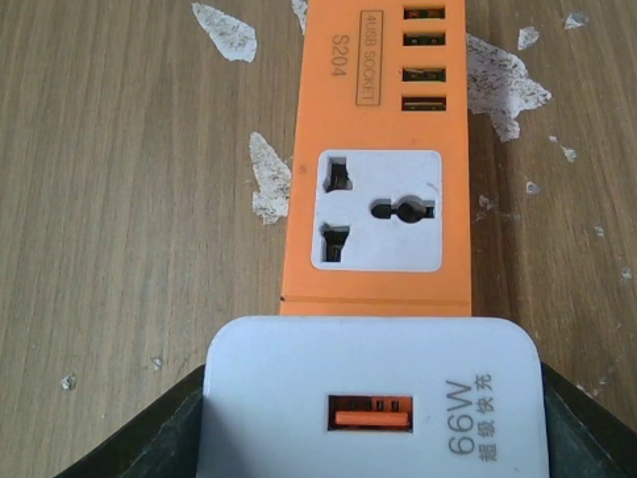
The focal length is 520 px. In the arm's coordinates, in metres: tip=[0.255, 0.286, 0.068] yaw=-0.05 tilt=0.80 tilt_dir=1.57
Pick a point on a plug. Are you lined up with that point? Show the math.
Plug: pixel (307, 439)
Spot straight below the gripper: (371, 393)
Error right in the image ≈ -0.009 m
Error up in the image ≈ -0.006 m
Image right, in the arm's axes = (cos(yaw), sin(yaw)) = (cos(-0.05), sin(-0.05)) = (0.999, -0.050)
Image up, in the arm's axes = (-sin(yaw), cos(yaw)) = (0.050, 0.999)
Move = error right · image right + error up · image up = -0.009 · (0.999, -0.050) + (-0.006) · (0.050, 0.999) = (-0.009, -0.006) m
New position = tip + move = (0.255, 0.286) + (-0.009, -0.006) = (0.246, 0.280) m
Distance to move = √((-0.009)² + (-0.006)²) = 0.011 m
Lined up (within 0.02 m)? 0.011 < 0.02, so yes
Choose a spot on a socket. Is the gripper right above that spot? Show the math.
Socket: pixel (381, 224)
Spot straight below the gripper: (371, 393)
Error right in the image ≈ 0.001 m
Error up in the image ≈ 0.042 m
Image right, in the arm's axes = (cos(yaw), sin(yaw)) = (cos(-0.05), sin(-0.05)) = (0.999, -0.050)
Image up, in the arm's axes = (-sin(yaw), cos(yaw)) = (0.050, 0.999)
Move = error right · image right + error up · image up = 0.001 · (0.999, -0.050) + 0.042 · (0.050, 0.999) = (0.003, 0.042) m
New position = tip + move = (0.255, 0.286) + (0.003, 0.042) = (0.258, 0.328) m
Distance to move = √(0.003² + 0.042²) = 0.042 m
Lined up (within 0.02 m)? 0.042 ≥ 0.02, so no
